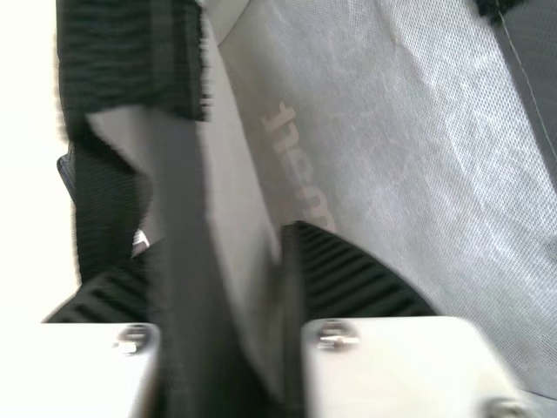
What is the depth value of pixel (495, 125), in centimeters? 16 cm
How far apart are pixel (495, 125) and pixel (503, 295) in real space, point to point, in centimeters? 10 cm
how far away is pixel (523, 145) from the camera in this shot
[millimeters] 154 mm
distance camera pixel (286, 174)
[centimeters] 29 cm
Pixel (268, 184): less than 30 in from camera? yes
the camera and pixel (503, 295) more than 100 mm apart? yes
